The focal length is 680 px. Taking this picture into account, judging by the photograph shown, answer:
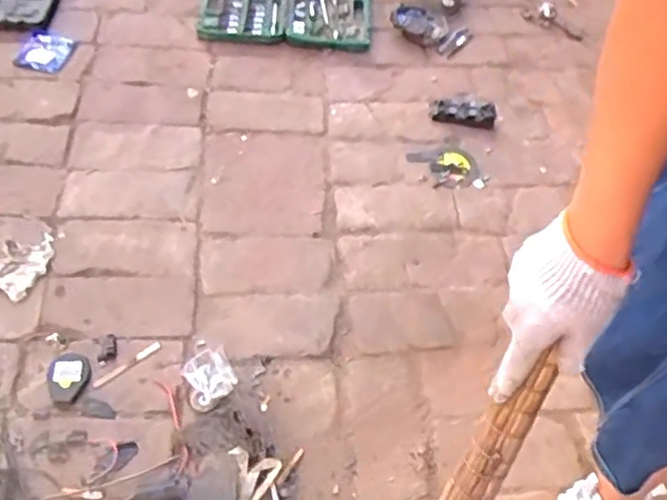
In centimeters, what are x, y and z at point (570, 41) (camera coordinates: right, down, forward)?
(55.5, -48.6, 156.6)

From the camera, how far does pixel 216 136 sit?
1331mm

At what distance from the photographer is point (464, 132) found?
1.38 m

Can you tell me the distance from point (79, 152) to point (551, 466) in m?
0.99

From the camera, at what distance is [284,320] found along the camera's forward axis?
1104mm

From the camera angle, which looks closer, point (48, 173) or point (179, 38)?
point (48, 173)

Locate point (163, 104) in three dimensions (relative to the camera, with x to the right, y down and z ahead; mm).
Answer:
(-343, -294, 1375)

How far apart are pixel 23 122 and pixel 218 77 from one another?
390 mm

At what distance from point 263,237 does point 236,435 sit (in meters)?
0.37

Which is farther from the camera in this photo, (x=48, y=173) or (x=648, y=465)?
(x=48, y=173)

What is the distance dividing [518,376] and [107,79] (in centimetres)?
114.8

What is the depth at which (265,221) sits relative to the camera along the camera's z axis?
4.014ft

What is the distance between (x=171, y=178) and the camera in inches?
49.67

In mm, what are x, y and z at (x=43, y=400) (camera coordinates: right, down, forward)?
(-422, 219, 1006)

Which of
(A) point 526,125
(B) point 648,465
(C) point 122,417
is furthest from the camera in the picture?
(A) point 526,125

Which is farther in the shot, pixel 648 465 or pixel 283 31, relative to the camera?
pixel 283 31

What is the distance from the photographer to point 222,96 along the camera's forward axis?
1385 mm

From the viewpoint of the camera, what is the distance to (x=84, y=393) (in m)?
1.01

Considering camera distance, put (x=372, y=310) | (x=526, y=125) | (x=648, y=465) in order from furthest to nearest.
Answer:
(x=526, y=125)
(x=372, y=310)
(x=648, y=465)

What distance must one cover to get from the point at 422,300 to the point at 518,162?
38.9cm

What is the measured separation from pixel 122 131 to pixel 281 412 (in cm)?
64.7

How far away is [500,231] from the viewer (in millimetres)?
1258

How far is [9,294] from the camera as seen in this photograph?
110.4 centimetres
